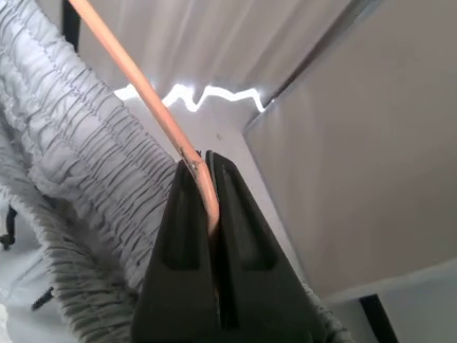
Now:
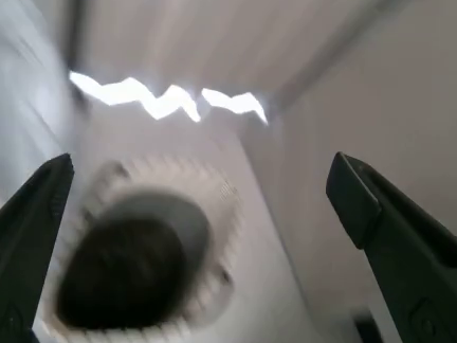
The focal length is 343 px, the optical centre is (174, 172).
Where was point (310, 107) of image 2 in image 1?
[309, 96]
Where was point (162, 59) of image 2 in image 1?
[161, 57]
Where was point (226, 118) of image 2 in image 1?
[228, 109]
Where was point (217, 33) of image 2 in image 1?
[213, 28]
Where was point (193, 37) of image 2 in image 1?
[189, 34]
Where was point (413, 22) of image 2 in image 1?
[407, 8]
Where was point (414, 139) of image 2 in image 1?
[411, 124]
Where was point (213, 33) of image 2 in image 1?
[209, 28]
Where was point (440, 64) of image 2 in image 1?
[435, 49]
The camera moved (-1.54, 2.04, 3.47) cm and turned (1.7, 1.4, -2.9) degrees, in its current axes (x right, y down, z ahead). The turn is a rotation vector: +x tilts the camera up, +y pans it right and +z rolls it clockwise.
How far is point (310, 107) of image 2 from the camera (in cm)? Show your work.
Same point in image 1: (309, 96)
Lens distortion: small
With the camera's turn undone = (309, 96) rotated by (-1.7, -1.4, 2.9) degrees = (302, 114)
Parallax in x = 302 - 310 = -8 px, too small to triangulate
Depth ~ 135.9 cm
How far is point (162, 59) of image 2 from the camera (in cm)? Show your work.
Same point in image 1: (161, 57)
Lens distortion: small
With the camera's turn undone = (161, 57) rotated by (-1.7, -1.4, 2.9) degrees = (158, 67)
Parallax in y = 67 - 59 = 8 px, too small to triangulate
Depth ~ 134.8 cm
